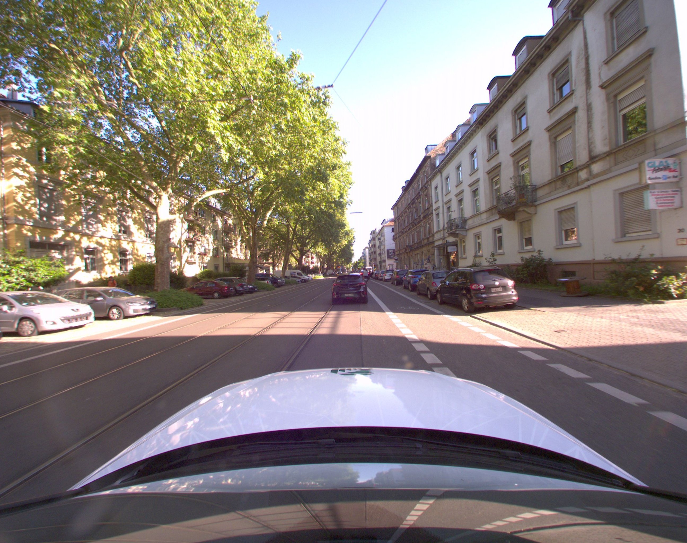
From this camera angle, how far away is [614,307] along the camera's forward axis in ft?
25.3

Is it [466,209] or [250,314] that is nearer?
[250,314]

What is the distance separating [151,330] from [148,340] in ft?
5.99

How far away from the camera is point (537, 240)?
1442cm

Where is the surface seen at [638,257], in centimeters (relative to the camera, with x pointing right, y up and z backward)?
(1016, 43, -899)

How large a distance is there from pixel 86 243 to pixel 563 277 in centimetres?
3230

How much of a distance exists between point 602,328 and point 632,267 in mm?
5277

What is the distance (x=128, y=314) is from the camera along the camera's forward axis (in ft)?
37.1

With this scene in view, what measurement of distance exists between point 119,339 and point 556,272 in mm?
17463

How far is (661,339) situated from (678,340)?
194 mm

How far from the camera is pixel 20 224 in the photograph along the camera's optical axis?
16257 mm

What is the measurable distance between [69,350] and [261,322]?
179 inches

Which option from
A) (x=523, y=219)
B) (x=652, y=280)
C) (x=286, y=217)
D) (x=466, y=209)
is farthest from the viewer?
(x=286, y=217)

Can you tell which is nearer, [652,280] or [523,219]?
[652,280]

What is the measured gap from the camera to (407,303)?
1193 cm

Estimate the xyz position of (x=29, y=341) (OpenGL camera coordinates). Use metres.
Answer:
(-9.67, -2.15, -7.80)

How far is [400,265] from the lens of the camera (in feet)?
180

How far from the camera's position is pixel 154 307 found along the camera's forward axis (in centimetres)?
1231

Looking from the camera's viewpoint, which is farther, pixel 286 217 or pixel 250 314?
pixel 286 217

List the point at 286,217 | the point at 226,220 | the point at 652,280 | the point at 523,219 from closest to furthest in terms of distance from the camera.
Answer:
1. the point at 652,280
2. the point at 523,219
3. the point at 286,217
4. the point at 226,220

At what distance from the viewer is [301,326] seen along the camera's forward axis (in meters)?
7.41

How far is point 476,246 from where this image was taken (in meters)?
21.6

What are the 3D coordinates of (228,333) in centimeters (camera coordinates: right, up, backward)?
(-321, -168, -688)
